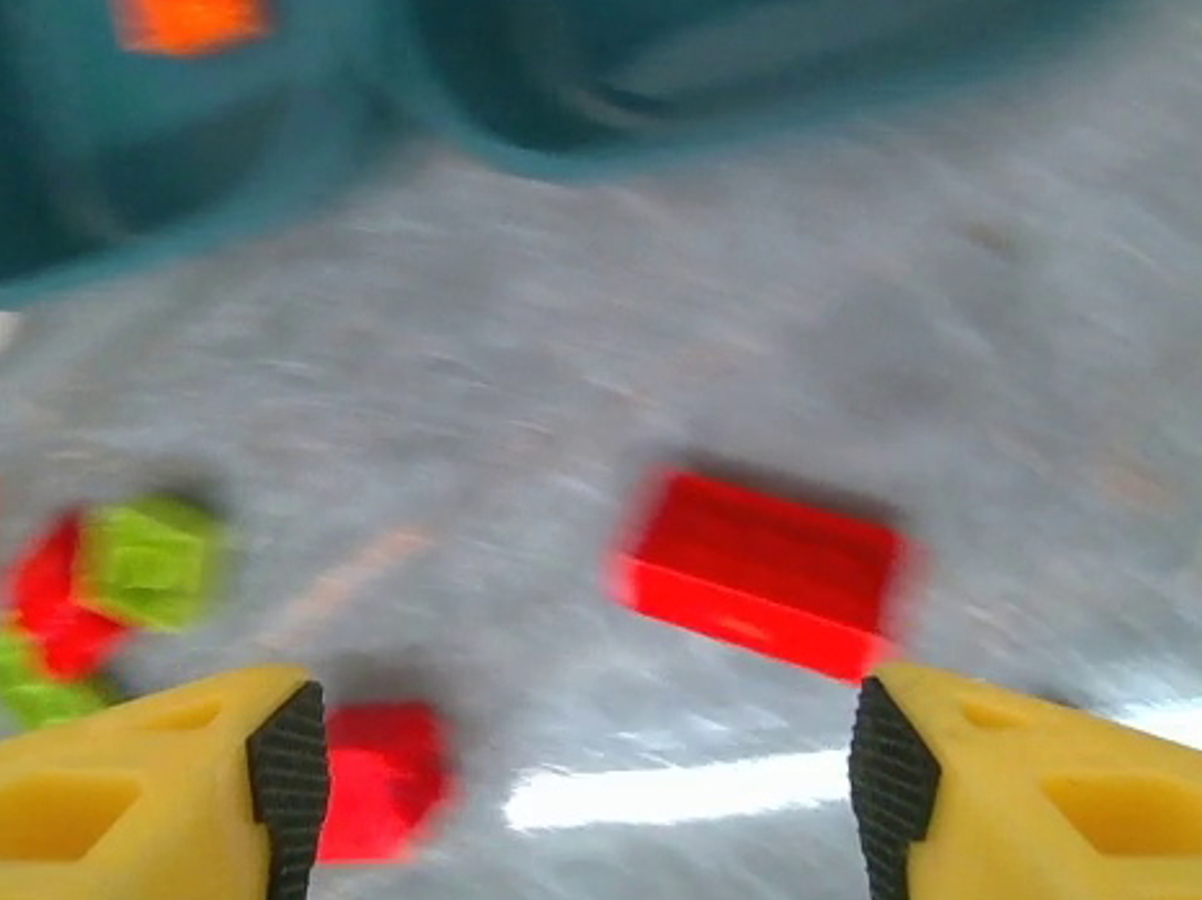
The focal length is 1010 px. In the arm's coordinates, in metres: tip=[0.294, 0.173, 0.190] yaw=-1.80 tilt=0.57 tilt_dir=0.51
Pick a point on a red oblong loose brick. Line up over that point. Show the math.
Red oblong loose brick: pixel (759, 566)
Spot straight below the gripper: (855, 445)
Gap right in the picture ~ -0.017 m
Gap up in the picture ~ -0.024 m
Picture right, in the arm's axes = (cos(yaw), sin(yaw)) = (cos(-1.80), sin(-1.80)) = (-0.227, -0.974)
Picture up, in the arm's axes = (-sin(yaw), cos(yaw)) = (0.974, -0.227)
Move = gap right * picture right + gap up * picture up = -0.017 * (-0.227, -0.974) + (-0.024) * (0.974, -0.227) = (-0.020, 0.022) m
New position = tip + move = (0.294, 0.173) + (-0.020, 0.022) = (0.274, 0.195) m
Length of the move = sqrt((-0.020)**2 + 0.022**2) = 0.030 m
Already lined up (within 0.02 m)? 0.030 >= 0.02, so no
